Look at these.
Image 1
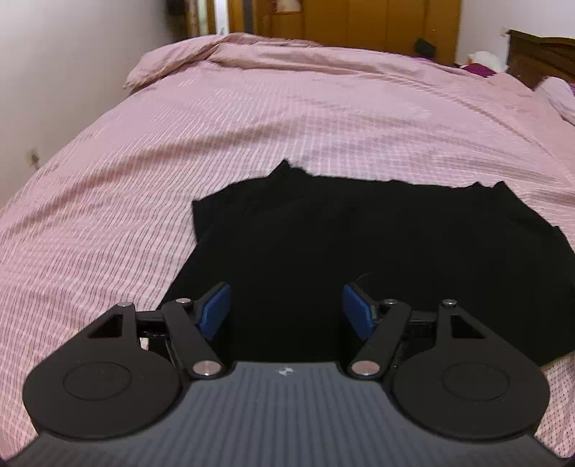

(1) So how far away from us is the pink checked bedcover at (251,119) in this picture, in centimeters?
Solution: Looks like 42.3cm.
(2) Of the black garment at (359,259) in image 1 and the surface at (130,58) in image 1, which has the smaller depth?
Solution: The black garment at (359,259) in image 1 is nearer the lens.
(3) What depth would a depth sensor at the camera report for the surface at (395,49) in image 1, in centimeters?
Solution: Roughly 207.1cm from the viewpoint.
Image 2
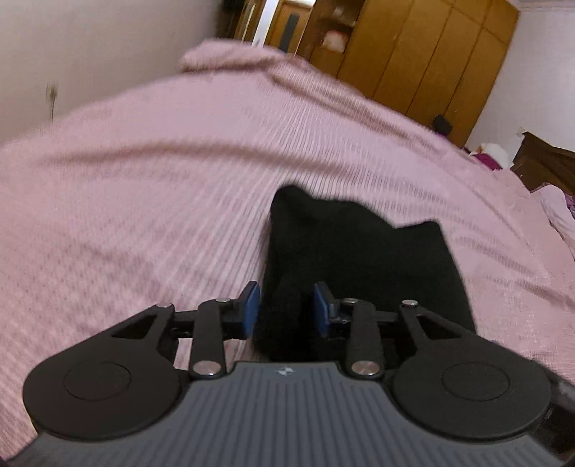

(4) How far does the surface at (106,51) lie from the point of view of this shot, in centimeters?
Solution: I'd estimate 113.7cm.
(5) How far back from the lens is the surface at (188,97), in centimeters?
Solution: Its depth is about 54.5cm.
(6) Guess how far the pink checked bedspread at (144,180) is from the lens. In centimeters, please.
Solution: I'd say 28.4cm.
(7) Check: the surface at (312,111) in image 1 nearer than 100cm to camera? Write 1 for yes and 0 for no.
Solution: 1
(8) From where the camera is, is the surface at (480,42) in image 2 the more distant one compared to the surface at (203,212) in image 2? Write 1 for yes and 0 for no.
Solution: 1
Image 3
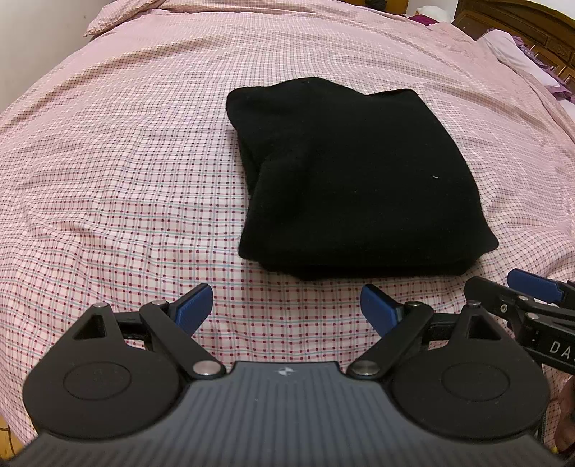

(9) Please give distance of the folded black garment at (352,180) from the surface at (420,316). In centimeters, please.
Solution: Approximately 13.3cm.
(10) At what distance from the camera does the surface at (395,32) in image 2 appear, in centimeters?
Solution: The depth is 196.6cm.
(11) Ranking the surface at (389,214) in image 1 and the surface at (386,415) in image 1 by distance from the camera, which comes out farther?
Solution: The surface at (389,214) in image 1, it's more distant.
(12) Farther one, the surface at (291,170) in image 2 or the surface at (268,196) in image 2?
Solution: The surface at (291,170) in image 2 sits farther back.
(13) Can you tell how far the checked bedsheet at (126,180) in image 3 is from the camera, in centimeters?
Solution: Around 22.7cm.
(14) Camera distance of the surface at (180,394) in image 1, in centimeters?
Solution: I'd say 5.1cm.
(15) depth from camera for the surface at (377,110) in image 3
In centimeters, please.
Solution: Estimated at 24.7cm.
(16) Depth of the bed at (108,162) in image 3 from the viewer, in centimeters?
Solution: About 23.6cm from the camera.
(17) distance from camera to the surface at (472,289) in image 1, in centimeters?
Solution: Somewhere near 19.3cm.
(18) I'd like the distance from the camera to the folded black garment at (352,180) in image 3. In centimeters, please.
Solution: Roughly 19.9cm.
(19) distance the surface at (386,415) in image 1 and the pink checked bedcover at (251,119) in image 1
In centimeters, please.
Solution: It comes to 44.6cm.
